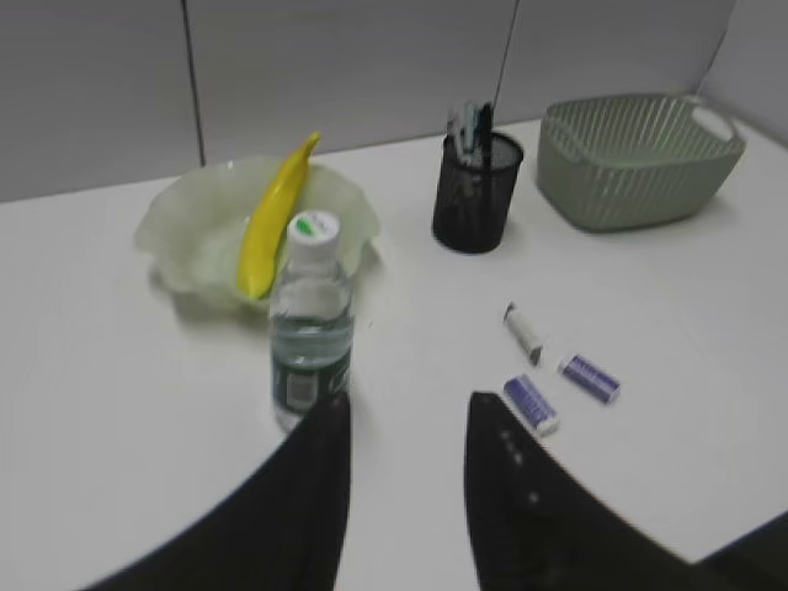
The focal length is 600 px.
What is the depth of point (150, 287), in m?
0.54
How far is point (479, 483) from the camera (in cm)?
10.2
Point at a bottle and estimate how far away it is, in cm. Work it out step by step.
Pixel: (313, 325)
Endpoints: (270, 323), (352, 323)
Span in the image = 352 - 270 = 82 px
Physical span ≈ 5.4 cm
Depth = focal length · physical span / span in the image = 600 · 5.4 / 82 = 39.5 cm
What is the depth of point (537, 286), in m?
0.57
